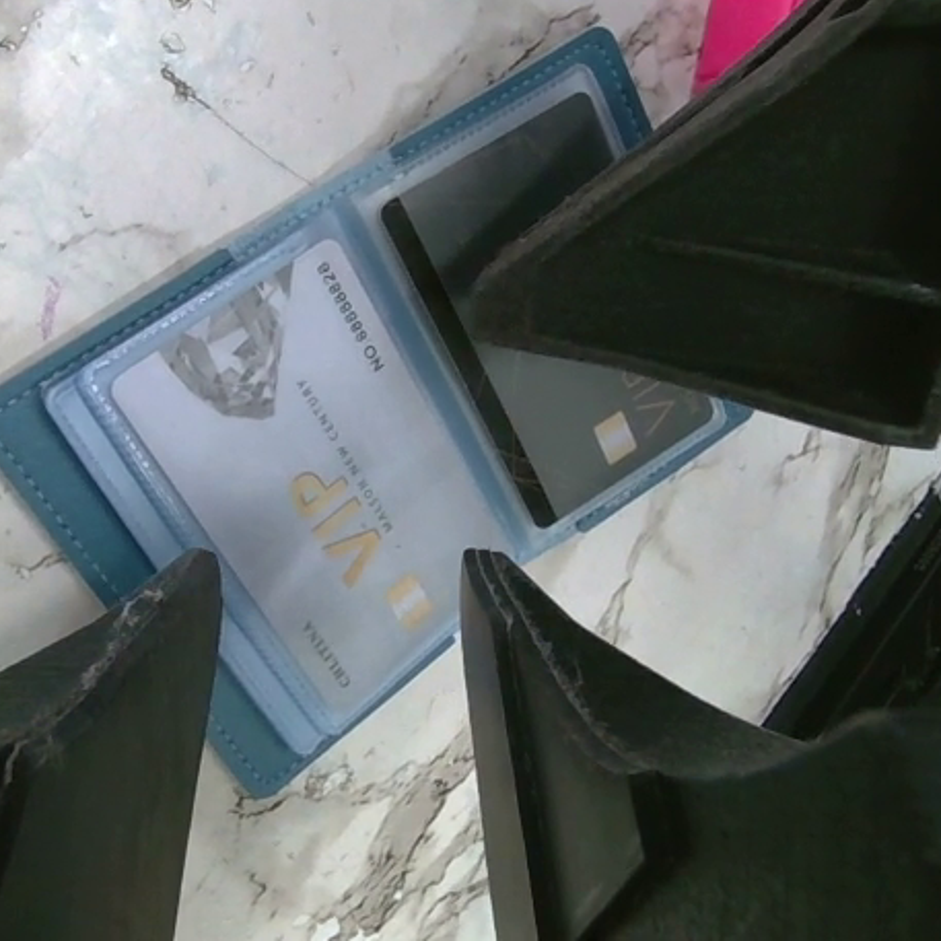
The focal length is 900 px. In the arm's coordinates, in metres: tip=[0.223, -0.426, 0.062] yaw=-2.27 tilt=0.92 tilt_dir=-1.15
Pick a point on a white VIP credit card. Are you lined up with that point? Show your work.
White VIP credit card: at (279, 414)
Spot straight below the gripper: (258, 538)
Offset right in the picture ≈ 0.004 m
Offset up in the picture ≈ 0.024 m
Picture right, in the arm's axes = (cos(yaw), sin(yaw)) = (cos(-2.27), sin(-2.27)) = (-0.644, -0.765)
Picture up, in the arm's axes = (-sin(yaw), cos(yaw)) = (0.765, -0.644)
Move = offset right × picture right + offset up × picture up = 0.004 × (-0.644, -0.765) + 0.024 × (0.765, -0.644) = (0.016, -0.019) m
New position = tip + move = (0.223, -0.426) + (0.016, -0.019) = (0.239, -0.445) m
Distance to move = √(0.016² + (-0.019)²) = 0.025 m
Lined up (within 0.02 m)? 0.025 ≥ 0.02, so no
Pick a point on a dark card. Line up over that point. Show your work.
Dark card: at (581, 421)
Spot straight below the gripper: (258, 538)
Offset right in the picture ≈ 0.079 m
Offset up in the picture ≈ 0.022 m
Picture right, in the arm's axes = (cos(yaw), sin(yaw)) = (cos(-2.27), sin(-2.27)) = (-0.644, -0.765)
Picture up, in the arm's axes = (-sin(yaw), cos(yaw)) = (0.765, -0.644)
Move = offset right × picture right + offset up × picture up = 0.079 × (-0.644, -0.765) + 0.022 × (0.765, -0.644) = (-0.034, -0.075) m
New position = tip + move = (0.223, -0.426) + (-0.034, -0.075) = (0.189, -0.501) m
Distance to move = √((-0.034)² + (-0.075)²) = 0.082 m
Lined up to begin with (within 0.02 m)? 0.082 ≥ 0.02, so no
